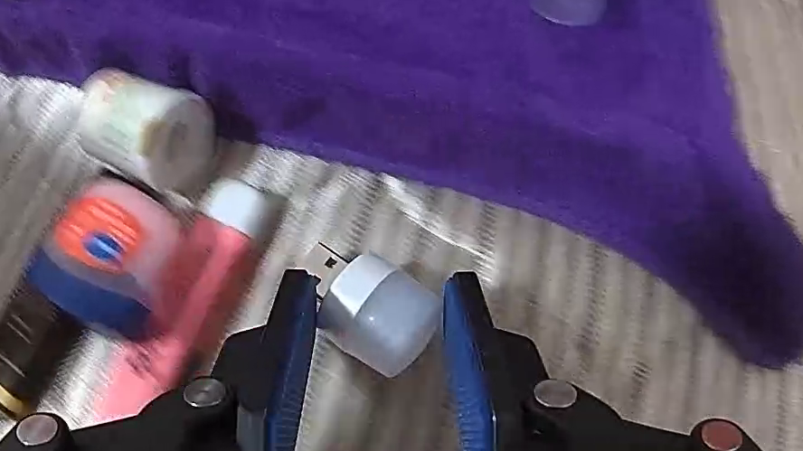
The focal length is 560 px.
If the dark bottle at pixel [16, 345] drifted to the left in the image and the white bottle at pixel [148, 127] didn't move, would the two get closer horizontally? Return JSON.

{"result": "no"}

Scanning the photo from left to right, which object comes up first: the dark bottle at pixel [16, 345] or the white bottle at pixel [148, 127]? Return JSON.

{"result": "the dark bottle"}

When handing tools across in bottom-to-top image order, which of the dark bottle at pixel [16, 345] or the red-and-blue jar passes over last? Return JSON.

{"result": "the red-and-blue jar"}

